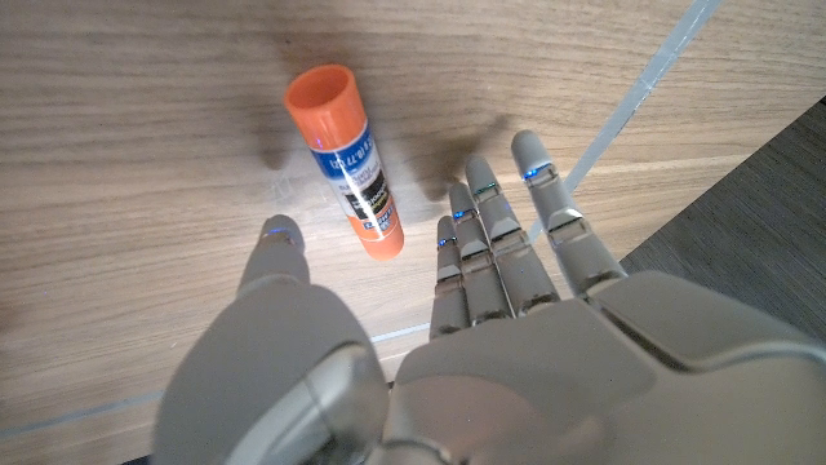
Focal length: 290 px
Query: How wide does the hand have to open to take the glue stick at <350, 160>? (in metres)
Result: 0.026 m.
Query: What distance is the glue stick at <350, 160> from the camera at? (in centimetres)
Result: 11.9 cm.
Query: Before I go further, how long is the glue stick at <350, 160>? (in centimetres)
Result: 9.5 cm.
